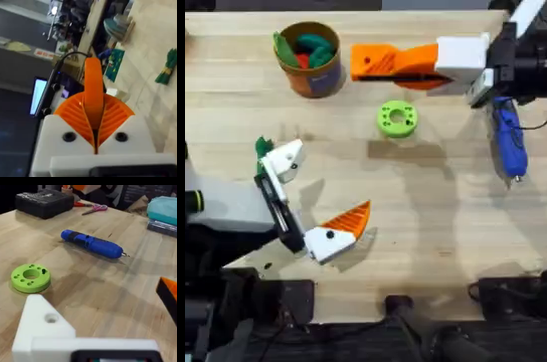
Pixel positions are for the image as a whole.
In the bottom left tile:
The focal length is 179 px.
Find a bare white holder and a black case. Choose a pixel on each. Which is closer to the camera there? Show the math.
Bare white holder: at (46, 328), depth ≈ 12.2 cm
Black case: at (44, 202), depth ≈ 70.4 cm
Comparison: 12.2 < 70.4
Answer: bare white holder
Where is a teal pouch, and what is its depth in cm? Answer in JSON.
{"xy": [174, 211], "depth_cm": 73.7}
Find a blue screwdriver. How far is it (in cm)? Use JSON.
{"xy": [91, 241], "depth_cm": 54.0}
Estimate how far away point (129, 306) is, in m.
0.40
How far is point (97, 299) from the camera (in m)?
0.40
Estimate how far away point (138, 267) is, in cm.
52.4
